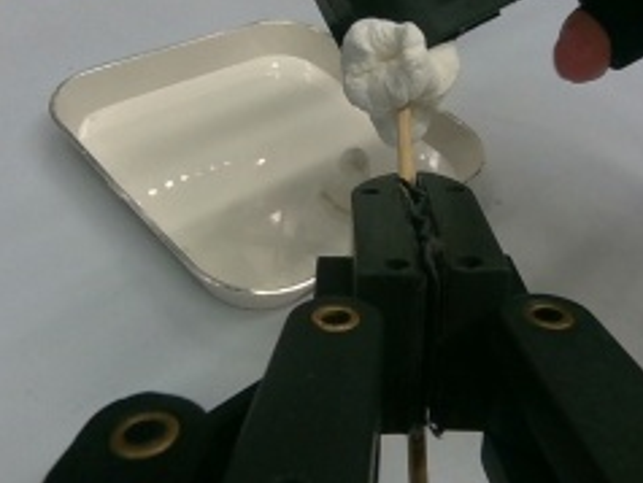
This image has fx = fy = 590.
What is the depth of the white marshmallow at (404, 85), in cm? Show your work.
Actual size ~ 1.9 cm
Edges: (342, 55), (439, 103)
Apparent size = sqrt((439 - 342)**2 + (103 - 55)**2) = 108 px
Depth = focal length * actual size / apparent size = 590 * 1.9 / 108 = 10.4 cm
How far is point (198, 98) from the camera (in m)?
0.289
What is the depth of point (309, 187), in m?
0.256
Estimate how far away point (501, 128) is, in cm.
31.7
